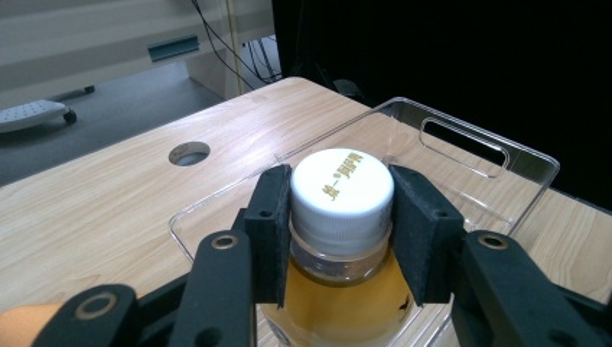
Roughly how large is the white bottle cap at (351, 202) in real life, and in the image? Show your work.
True size ~ 2.5 cm
Edge pixels: (292, 202), (390, 202)
Apparent size = 390 - 292 = 98 px
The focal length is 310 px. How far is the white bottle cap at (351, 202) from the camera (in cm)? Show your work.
Depth = focal length * true size / apparent size = 310 * 2.5 / 98 = 7.9 cm
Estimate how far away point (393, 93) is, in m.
1.411
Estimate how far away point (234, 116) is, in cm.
45.1
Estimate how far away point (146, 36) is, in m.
1.215
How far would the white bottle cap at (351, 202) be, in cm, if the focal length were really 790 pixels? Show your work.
Depth = focal length * true size / apparent size = 790 * 2.5 / 98 = 20.2 cm
